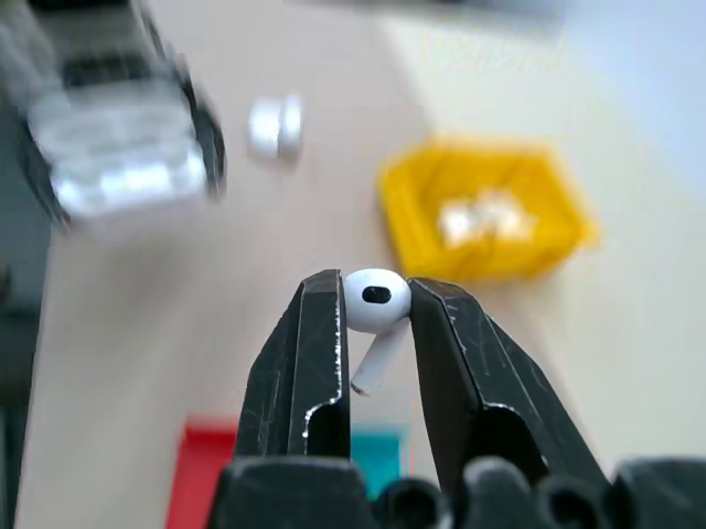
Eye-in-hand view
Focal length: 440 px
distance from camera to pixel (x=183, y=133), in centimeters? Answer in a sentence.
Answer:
Pixel (x=183, y=133) has a depth from the camera of 16.6 cm.
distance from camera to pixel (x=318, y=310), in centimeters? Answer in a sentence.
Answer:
Pixel (x=318, y=310) has a depth from the camera of 7.4 cm.
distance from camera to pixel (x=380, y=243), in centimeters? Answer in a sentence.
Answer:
Pixel (x=380, y=243) has a depth from the camera of 39.1 cm.
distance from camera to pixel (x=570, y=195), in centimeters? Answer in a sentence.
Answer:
Pixel (x=570, y=195) has a depth from the camera of 39.8 cm.
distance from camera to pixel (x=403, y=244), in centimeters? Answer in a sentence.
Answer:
Pixel (x=403, y=244) has a depth from the camera of 36.0 cm.
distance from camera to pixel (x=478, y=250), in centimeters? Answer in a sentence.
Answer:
Pixel (x=478, y=250) has a depth from the camera of 34.4 cm.
